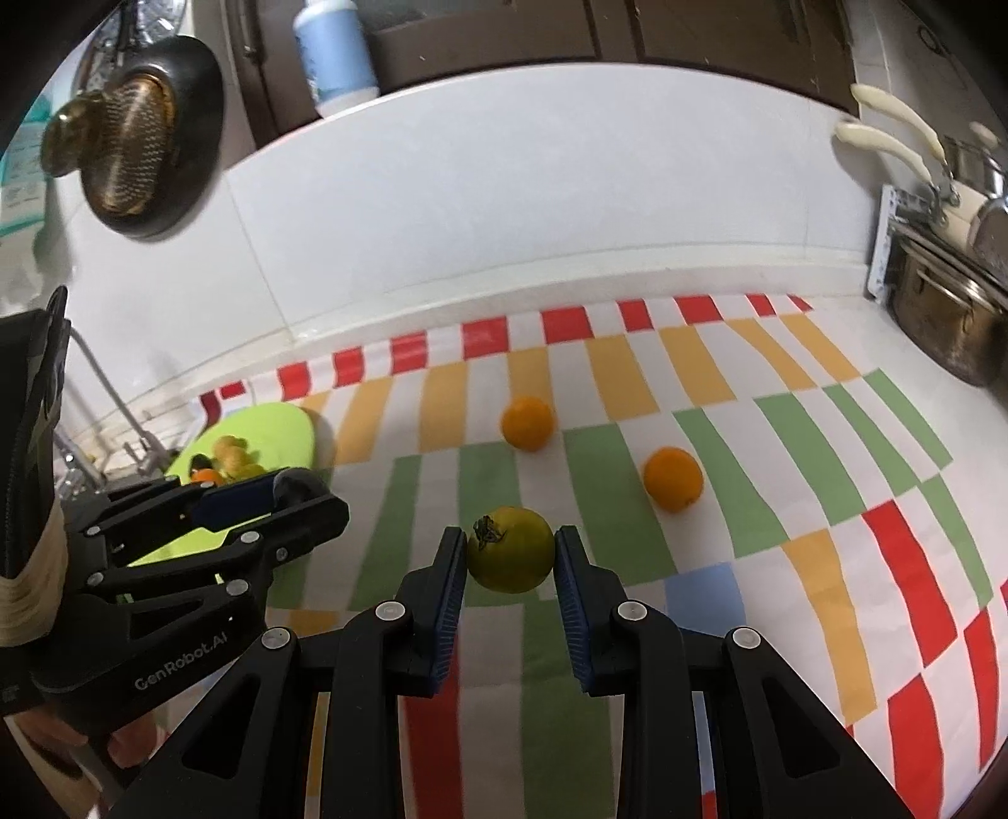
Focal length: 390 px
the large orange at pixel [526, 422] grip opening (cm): 3.2
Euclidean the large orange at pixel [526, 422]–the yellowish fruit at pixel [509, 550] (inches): 5.2
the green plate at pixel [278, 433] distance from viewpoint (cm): 29.3
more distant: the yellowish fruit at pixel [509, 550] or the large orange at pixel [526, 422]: large orange
